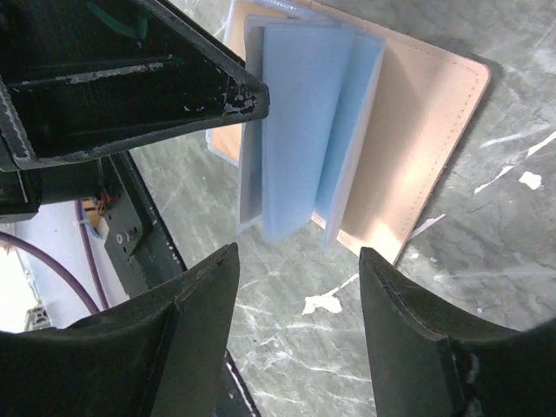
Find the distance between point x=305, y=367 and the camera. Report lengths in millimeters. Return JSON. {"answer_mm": 246}
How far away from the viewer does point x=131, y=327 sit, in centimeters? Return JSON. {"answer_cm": 7.0}
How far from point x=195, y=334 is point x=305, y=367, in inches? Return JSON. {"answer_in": 6.7}
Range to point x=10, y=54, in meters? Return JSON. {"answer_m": 0.109}
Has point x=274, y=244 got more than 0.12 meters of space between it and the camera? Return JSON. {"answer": true}
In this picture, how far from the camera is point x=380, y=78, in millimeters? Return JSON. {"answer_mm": 168}
